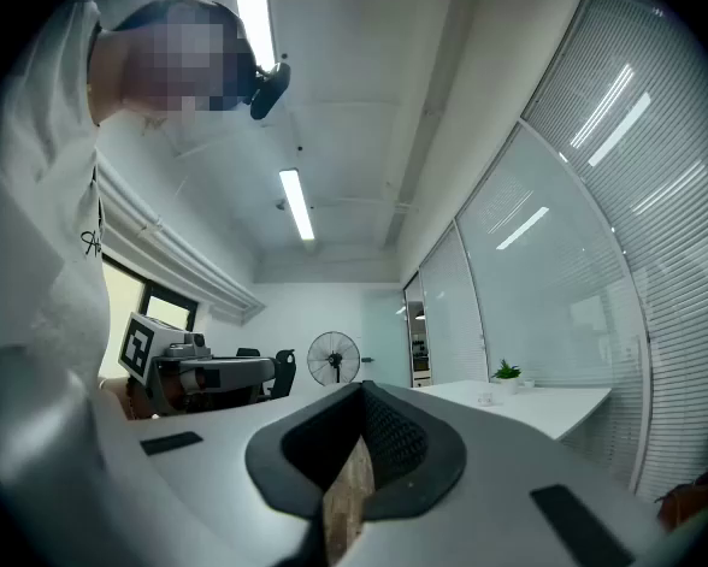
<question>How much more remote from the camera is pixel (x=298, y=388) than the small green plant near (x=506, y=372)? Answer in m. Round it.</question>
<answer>2.0 m</answer>
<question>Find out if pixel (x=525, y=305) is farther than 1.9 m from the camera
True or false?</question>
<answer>false</answer>
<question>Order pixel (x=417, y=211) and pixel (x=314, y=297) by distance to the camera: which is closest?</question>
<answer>pixel (x=417, y=211)</answer>
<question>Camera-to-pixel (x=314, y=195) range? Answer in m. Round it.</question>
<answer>2.7 m</answer>
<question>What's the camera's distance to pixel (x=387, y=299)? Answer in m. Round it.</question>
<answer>3.4 m</answer>
